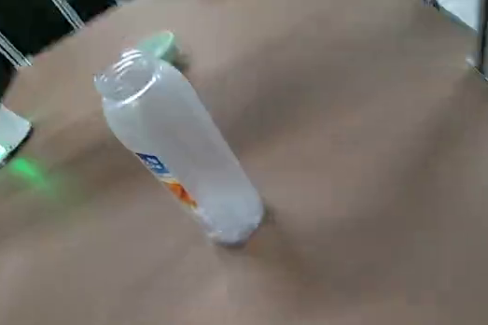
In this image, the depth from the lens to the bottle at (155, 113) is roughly 32.7cm.
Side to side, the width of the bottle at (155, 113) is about 8.1cm.
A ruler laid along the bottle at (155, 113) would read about 23.6cm.
